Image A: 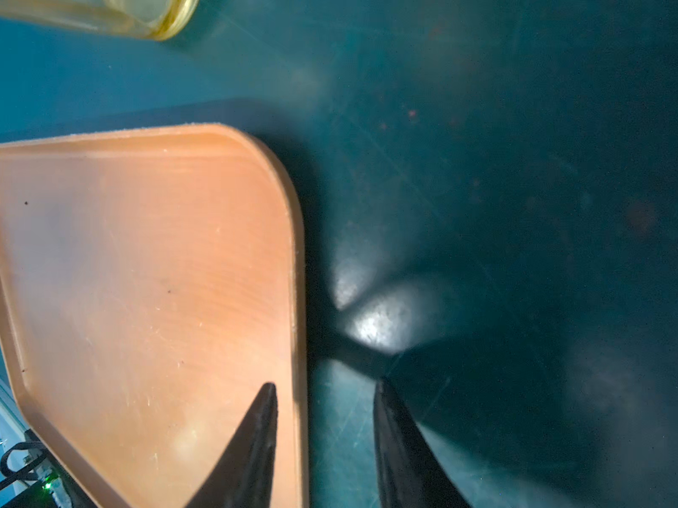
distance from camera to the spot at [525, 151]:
6.9 cm
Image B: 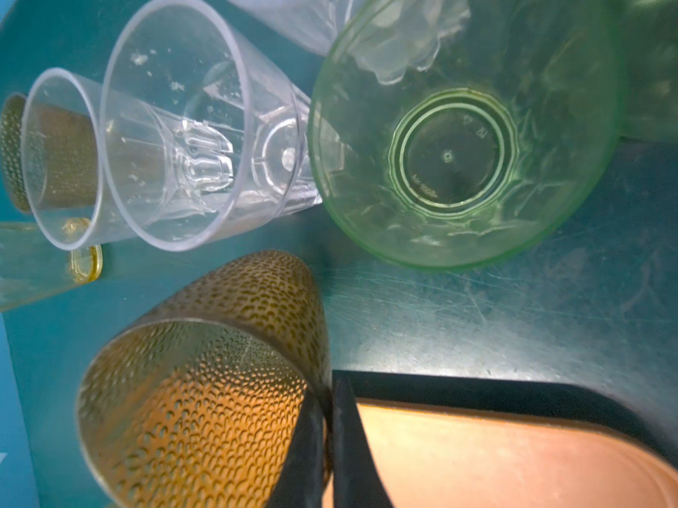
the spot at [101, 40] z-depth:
24.4 cm
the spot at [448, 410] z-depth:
15.6 cm
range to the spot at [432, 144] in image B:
14.6 cm
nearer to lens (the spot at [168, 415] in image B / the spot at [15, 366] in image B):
the spot at [168, 415] in image B
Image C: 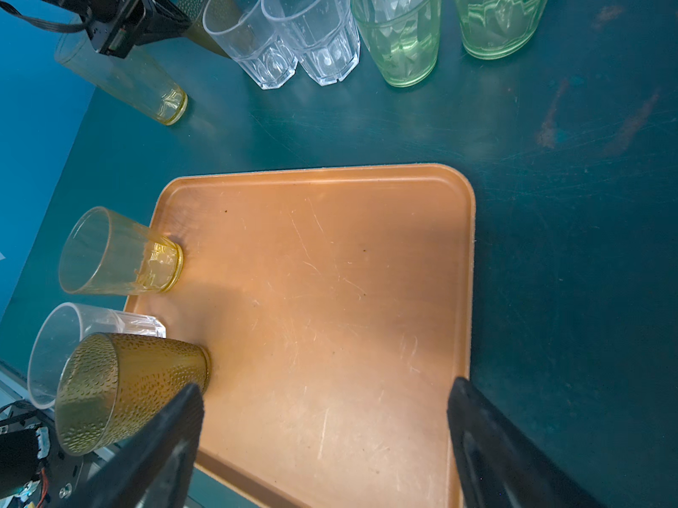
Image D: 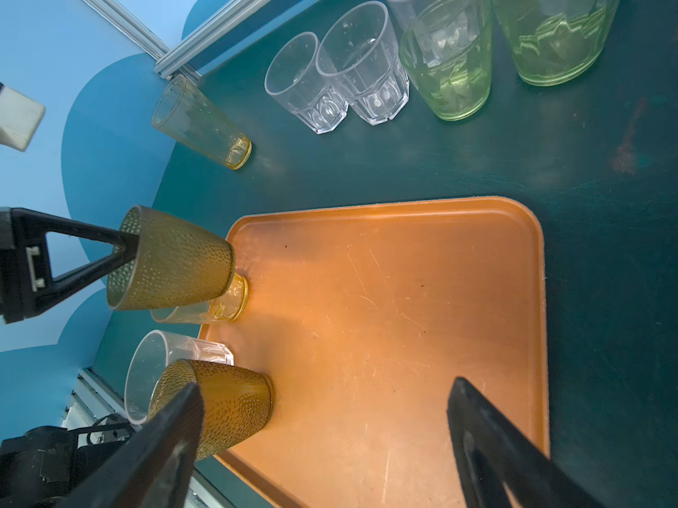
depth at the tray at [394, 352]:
25.8 cm
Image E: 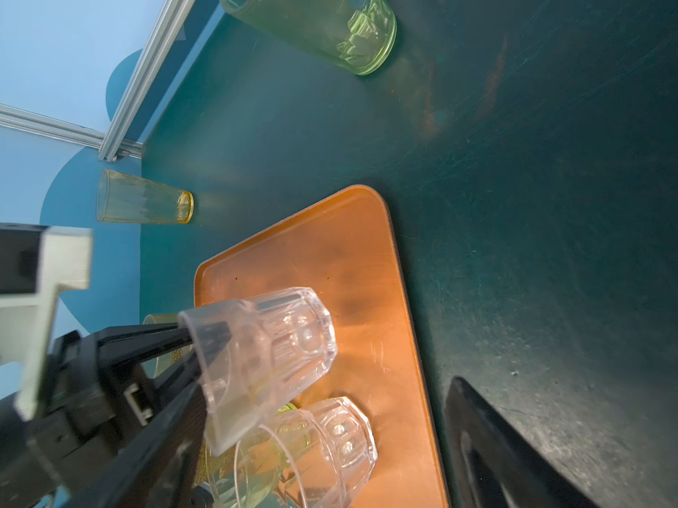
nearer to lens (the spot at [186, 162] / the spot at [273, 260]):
the spot at [273, 260]
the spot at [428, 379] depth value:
23.1 cm
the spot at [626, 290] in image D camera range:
19.8 cm
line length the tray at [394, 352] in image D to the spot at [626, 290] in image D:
15.8 cm
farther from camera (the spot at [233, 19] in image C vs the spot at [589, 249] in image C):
the spot at [233, 19] in image C
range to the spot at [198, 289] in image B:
9.5 cm
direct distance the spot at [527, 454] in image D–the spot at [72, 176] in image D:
80.0 cm
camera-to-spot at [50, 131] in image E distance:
64.4 cm
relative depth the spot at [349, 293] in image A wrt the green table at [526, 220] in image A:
2.6 cm
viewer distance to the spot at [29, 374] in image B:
41.0 cm
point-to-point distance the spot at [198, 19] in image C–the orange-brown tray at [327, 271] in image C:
31.4 cm
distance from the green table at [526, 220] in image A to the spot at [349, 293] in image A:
5.3 cm
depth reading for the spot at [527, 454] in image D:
7.1 cm
